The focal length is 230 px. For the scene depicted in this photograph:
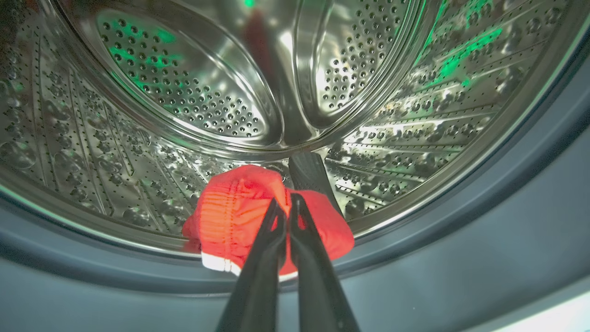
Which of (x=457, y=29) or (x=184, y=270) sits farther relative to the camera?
(x=457, y=29)

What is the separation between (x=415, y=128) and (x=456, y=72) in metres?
0.079

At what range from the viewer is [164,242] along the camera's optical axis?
0.154 m

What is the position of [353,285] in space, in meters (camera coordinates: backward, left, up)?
(-0.161, -0.043, -0.081)

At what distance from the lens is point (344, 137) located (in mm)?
395

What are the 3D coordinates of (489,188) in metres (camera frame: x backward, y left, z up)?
(-0.146, -0.131, -0.009)

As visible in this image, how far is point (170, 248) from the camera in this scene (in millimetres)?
152

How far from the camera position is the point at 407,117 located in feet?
1.045

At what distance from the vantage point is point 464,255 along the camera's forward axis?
0.142 m

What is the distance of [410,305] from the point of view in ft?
0.474

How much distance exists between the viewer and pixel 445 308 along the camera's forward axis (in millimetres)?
134

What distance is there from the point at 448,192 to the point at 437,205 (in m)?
0.013

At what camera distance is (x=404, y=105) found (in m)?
0.324

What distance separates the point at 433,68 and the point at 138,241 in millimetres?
373

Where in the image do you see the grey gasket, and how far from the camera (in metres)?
(461, 257), 0.143 metres

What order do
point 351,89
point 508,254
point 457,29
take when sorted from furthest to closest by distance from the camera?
point 351,89, point 457,29, point 508,254

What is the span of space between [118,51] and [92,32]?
3.3cm

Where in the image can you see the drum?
(184, 83)
